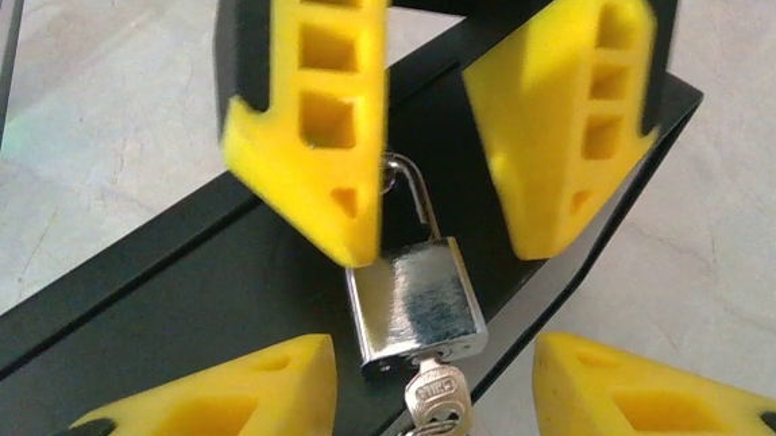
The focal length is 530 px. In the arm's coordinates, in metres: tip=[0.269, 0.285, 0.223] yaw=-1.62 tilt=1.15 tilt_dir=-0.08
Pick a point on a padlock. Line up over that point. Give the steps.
Padlock: at (416, 303)
Spot straight below the gripper: (427, 397)
Offset right in the picture ≈ -0.003 m
Offset up in the picture ≈ 0.018 m
Picture right, in the arm's axes = (cos(yaw), sin(yaw)) = (cos(-1.62), sin(-1.62)) = (-0.049, -0.999)
Picture up, in the arm's axes = (-sin(yaw), cos(yaw)) = (0.999, -0.049)
Move = offset right × picture right + offset up × picture up = -0.003 × (-0.049, -0.999) + 0.018 × (0.999, -0.049) = (0.018, 0.002) m
Target = tip + move = (0.269, 0.285) + (0.018, 0.002) = (0.287, 0.287) m
Length of the move = √(0.018² + 0.002²) = 0.018 m
Already lined up (within 0.02 m)? 0.018 < 0.02, so yes
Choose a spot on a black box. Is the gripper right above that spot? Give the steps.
Black box: at (162, 269)
Spot straight below the gripper: (427, 397)
Offset right in the picture ≈ -0.069 m
Offset up in the picture ≈ 0.036 m
Picture right, in the arm's axes = (cos(yaw), sin(yaw)) = (cos(-1.62), sin(-1.62)) = (-0.049, -0.999)
Picture up, in the arm's axes = (-sin(yaw), cos(yaw)) = (0.999, -0.049)
Move = offset right × picture right + offset up × picture up = -0.069 × (-0.049, -0.999) + 0.036 × (0.999, -0.049) = (0.039, 0.067) m
Target = tip + move = (0.269, 0.285) + (0.039, 0.067) = (0.308, 0.352) m
Length of the move = √(0.039² + 0.067²) = 0.078 m
Lined up (within 0.02 m)? 0.078 ≥ 0.02, so no
